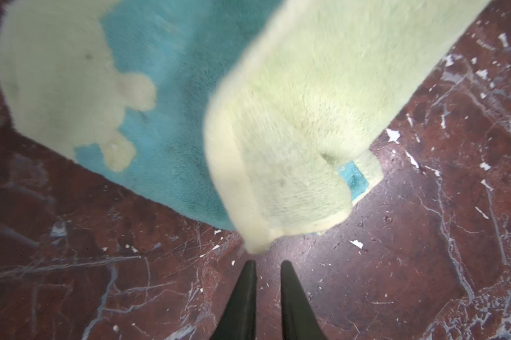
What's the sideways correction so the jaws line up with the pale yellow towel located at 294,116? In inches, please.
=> Right by 0.5 in.
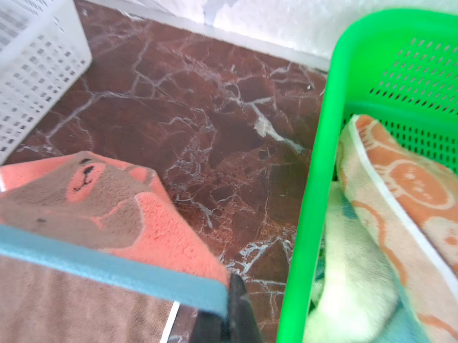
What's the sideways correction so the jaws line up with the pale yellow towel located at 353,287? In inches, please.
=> Right by 4.1 in.
